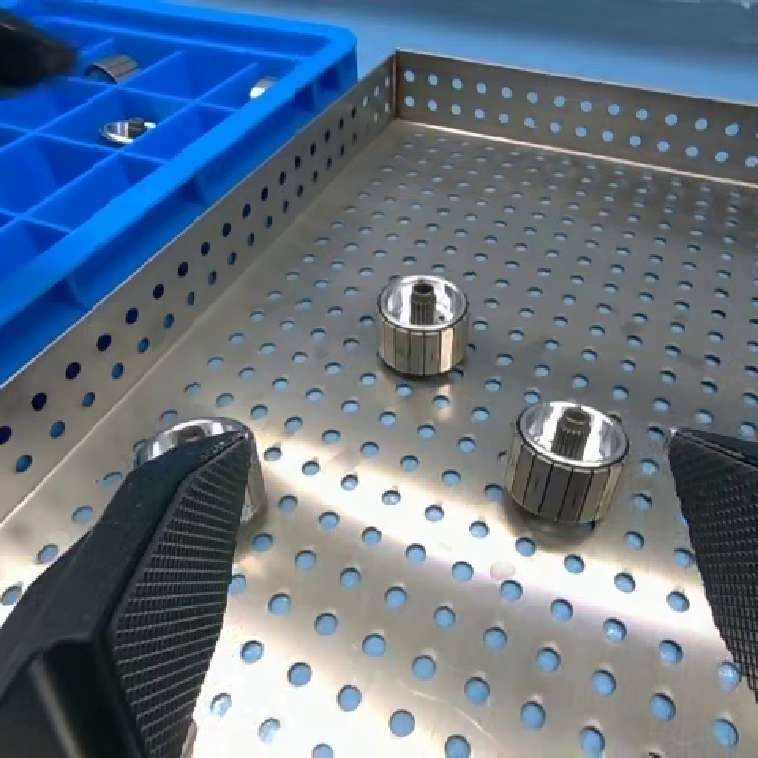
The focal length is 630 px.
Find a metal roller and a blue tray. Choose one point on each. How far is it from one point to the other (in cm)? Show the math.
Metal roller: at (570, 449), depth ≈ 20.5 cm
Blue tray: at (8, 248), depth ≈ 26.3 cm
Gap in the image plane ≈ 23.5 cm
Depth gap = 26.3 − 20.5 = 5.8 cm
Straight-line distance = √(gap in the image plane² + depth gap²) = √(23.5² + 5.8²) = 24.2 cm
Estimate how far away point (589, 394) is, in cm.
25.7
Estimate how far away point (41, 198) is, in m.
0.33
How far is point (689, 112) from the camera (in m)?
0.36
